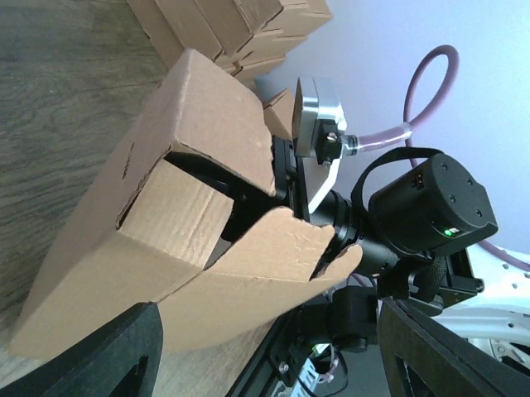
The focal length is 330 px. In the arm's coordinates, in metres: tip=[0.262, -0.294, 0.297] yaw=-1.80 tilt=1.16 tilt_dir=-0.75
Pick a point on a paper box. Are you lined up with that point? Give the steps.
Paper box: at (137, 241)
Spot straight below the gripper: (20, 353)
Offset right in the picture ≈ -0.012 m, after correcting for the viewing angle (in raw pixels, the point is right of the landing spot)
Offset up in the picture ≈ 0.038 m
Picture right, in the arm's axes = (cos(yaw), sin(yaw)) = (cos(-1.80), sin(-1.80)) = (-0.227, -0.974)
Picture up, in the arm's axes = (-sin(yaw), cos(yaw)) = (0.974, -0.227)
Move = offset right × picture right + offset up × picture up = -0.012 × (-0.227, -0.974) + 0.038 × (0.974, -0.227) = (0.040, 0.003) m
Goal = tip + move = (0.262, -0.294) + (0.040, 0.003) = (0.302, -0.291) m
Distance to move = √(0.040² + 0.003²) = 0.040 m
Lined up (within 0.02 m)? 0.040 ≥ 0.02, so no
